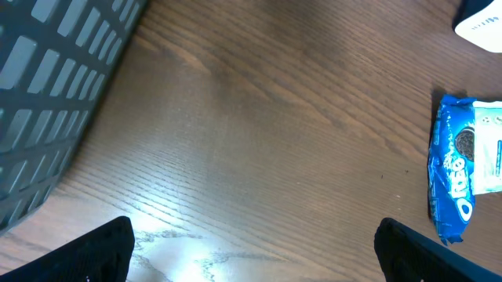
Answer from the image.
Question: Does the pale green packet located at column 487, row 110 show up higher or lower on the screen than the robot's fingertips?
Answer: higher

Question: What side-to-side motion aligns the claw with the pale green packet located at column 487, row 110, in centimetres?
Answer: right 31.9 cm

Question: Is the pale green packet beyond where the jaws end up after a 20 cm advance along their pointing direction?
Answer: yes

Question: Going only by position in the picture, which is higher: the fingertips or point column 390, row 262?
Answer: the fingertips

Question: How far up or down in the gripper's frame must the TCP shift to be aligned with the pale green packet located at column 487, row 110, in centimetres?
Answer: down 4.0 cm

